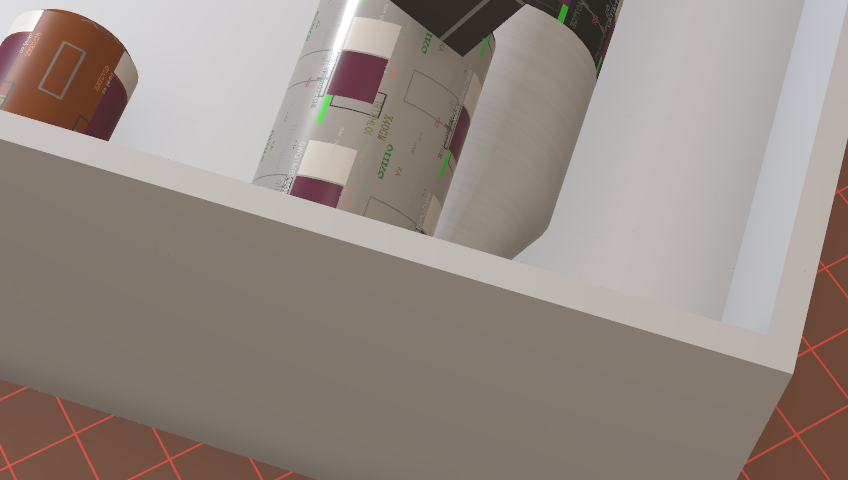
What's the range from the camera to the can seen at (374,115)?
[A] 607mm
[B] 935mm
-> A
Which has the lower depth value, pixel (752,234) or pixel (56,166)?
[A] pixel (56,166)
[B] pixel (752,234)
-> A
I'd like to know the distance between the can seen at (374,115) and pixel (643,113).
[A] 224mm
[B] 109mm
[C] 321mm
[D] 156mm
-> A
